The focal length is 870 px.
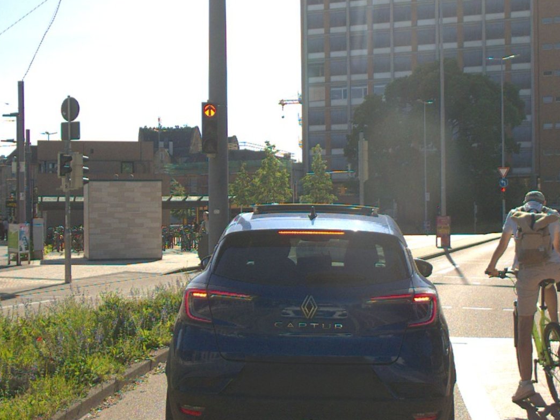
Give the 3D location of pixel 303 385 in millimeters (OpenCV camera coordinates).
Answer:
(135, 972, 5046)

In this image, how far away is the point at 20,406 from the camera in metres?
6.21

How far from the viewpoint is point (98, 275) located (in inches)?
956

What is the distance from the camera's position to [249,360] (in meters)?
4.94

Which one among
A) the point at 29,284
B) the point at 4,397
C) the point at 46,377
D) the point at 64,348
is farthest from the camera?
the point at 29,284

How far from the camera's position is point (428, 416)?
196 inches

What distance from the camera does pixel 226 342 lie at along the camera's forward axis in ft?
16.3

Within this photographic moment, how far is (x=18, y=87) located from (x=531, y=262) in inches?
1270

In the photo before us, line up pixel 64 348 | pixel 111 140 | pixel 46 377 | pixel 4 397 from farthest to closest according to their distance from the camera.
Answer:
pixel 111 140 → pixel 64 348 → pixel 46 377 → pixel 4 397

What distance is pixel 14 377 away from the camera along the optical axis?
7249 mm

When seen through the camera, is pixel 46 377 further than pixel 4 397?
Yes

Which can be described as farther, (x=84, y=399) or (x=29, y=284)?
(x=29, y=284)

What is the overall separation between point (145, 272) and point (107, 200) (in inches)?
288

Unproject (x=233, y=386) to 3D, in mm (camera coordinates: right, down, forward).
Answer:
(-271, 972, 4989)

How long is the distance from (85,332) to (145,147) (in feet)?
203

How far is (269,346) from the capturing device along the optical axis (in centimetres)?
492

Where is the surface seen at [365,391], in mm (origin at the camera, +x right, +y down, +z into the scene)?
(486, 981, 4914)

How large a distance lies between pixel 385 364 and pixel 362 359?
0.45 ft

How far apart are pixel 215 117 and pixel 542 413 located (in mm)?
8240

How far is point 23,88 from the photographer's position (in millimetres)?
36682

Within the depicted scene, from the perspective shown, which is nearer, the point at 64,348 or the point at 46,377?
the point at 46,377

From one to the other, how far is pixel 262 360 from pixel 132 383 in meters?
3.27

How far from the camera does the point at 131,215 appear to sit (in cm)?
3226
